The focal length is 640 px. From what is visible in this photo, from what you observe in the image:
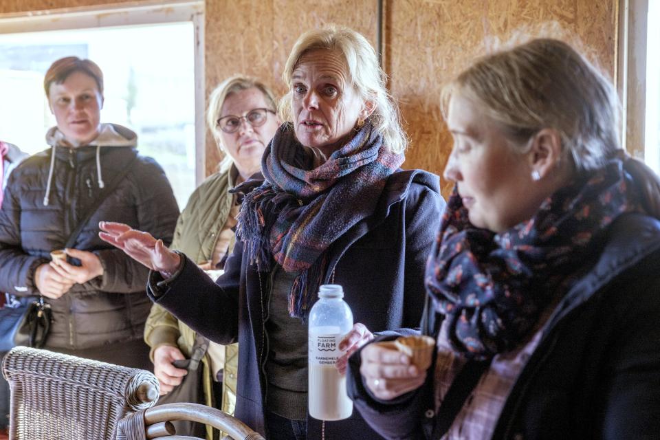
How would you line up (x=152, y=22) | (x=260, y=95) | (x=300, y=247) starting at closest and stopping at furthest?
(x=300, y=247)
(x=260, y=95)
(x=152, y=22)

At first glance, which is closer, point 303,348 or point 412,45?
point 303,348

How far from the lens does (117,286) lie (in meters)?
2.42

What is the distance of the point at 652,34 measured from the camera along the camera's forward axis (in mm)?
2178

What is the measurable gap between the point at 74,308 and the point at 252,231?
1.22m

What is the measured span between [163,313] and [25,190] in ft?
2.64

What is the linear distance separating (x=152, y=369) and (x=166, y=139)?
4.37 feet

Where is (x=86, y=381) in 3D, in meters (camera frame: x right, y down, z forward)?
(-0.51, 0.34, 1.34)

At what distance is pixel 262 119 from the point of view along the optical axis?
236cm

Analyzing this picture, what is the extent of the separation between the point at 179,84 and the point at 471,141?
2.62 meters

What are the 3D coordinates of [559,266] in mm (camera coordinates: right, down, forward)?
(330, 66, 920)

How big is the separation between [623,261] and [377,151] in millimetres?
830

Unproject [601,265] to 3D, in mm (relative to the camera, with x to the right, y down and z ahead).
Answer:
(368, 62, 872)

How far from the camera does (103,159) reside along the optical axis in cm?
255

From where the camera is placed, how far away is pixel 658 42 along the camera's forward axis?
7.17ft

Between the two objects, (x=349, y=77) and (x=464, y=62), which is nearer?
(x=349, y=77)

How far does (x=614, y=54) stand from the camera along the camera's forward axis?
2178 millimetres

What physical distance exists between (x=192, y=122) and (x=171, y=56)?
35 cm

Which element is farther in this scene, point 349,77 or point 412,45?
point 412,45

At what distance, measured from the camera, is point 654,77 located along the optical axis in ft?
7.17

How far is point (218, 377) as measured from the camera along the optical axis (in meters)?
2.14

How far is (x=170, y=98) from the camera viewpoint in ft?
11.0

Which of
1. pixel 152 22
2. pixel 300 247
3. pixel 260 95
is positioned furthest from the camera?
pixel 152 22
